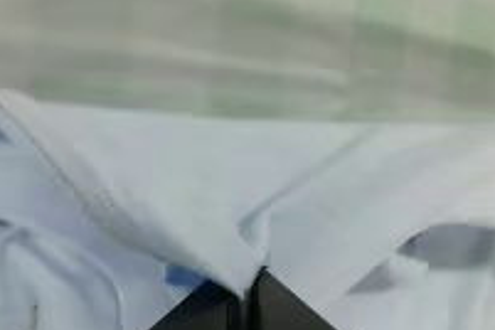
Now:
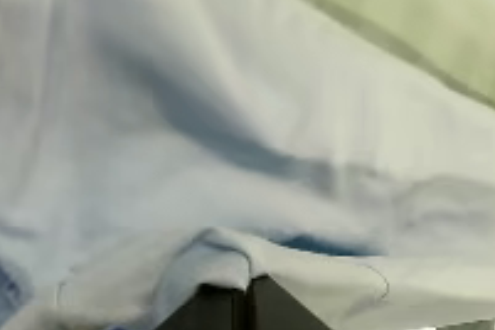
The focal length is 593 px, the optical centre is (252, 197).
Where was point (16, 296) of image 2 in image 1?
out of view
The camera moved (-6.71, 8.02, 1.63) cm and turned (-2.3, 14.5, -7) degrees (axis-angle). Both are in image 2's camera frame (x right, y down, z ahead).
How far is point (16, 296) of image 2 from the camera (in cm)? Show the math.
Match in image 1: out of view, so can't triangulate
Depth by eye ≈ 22.4 cm
